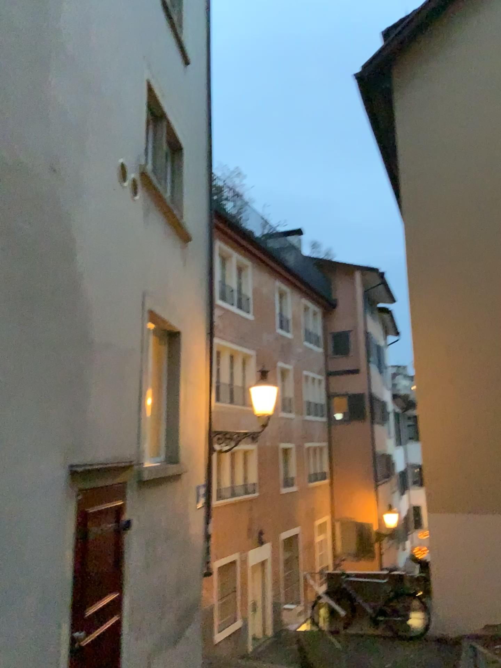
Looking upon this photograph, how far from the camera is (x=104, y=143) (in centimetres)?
478

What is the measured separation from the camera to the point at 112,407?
4695 mm

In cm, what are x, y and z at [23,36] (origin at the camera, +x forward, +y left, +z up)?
(335, 136, 175)

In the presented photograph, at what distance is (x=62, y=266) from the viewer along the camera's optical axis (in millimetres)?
3939

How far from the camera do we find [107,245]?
471 cm

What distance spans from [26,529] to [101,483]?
100cm

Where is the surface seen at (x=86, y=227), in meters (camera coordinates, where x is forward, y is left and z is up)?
(4.33, 1.27, 0.78)

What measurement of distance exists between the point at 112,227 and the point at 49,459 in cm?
211

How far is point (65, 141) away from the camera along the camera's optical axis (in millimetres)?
4000

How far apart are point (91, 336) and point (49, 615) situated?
197 cm

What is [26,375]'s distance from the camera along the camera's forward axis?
341 centimetres

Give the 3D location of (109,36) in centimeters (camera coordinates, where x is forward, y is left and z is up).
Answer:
(480, 121, 251)

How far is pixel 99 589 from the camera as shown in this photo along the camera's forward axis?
4070mm

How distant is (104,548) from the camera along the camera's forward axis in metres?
4.20

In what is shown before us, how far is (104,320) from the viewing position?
4.62 meters
